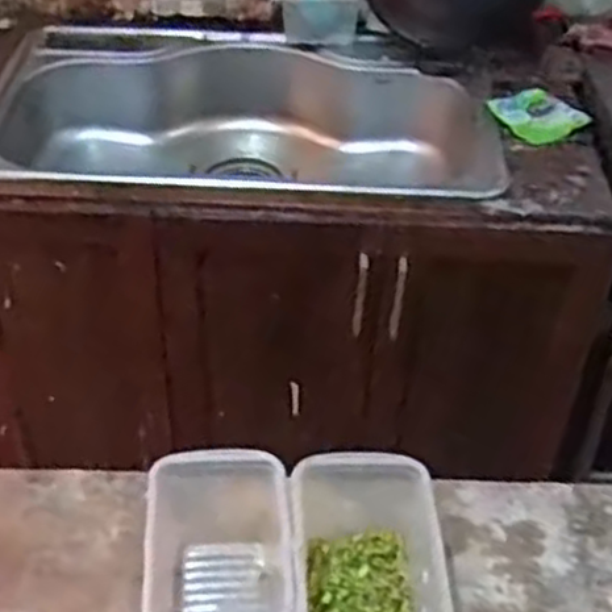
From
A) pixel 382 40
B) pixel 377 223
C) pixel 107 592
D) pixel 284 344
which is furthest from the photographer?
pixel 382 40

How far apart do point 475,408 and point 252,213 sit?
0.493m

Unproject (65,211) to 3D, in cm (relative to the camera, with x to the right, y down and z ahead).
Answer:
(-36.7, -14.4, 140.0)

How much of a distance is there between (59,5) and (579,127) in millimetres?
987

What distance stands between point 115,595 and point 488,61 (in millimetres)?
1178

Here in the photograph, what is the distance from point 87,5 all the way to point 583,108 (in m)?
0.937

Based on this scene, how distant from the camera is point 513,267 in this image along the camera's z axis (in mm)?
1393

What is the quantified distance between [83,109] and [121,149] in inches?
4.10

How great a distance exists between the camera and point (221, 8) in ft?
5.730

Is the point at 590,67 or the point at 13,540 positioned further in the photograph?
the point at 590,67

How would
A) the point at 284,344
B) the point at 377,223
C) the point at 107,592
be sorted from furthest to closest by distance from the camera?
1. the point at 284,344
2. the point at 377,223
3. the point at 107,592

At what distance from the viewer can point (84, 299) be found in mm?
1505

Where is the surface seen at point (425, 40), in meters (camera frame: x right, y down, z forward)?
(0.206, -0.459, 1.623)

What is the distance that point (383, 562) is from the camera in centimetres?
76.7

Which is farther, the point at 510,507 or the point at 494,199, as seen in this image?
the point at 494,199

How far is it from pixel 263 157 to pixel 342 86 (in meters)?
0.198

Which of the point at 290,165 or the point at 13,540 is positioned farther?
the point at 290,165

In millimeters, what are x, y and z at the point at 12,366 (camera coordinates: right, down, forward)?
(-507, 105, 1590)

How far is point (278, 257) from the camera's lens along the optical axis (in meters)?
1.414

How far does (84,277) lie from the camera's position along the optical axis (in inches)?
58.23

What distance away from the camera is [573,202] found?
134.5 cm

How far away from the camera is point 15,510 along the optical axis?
812mm

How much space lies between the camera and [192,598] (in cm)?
74.5
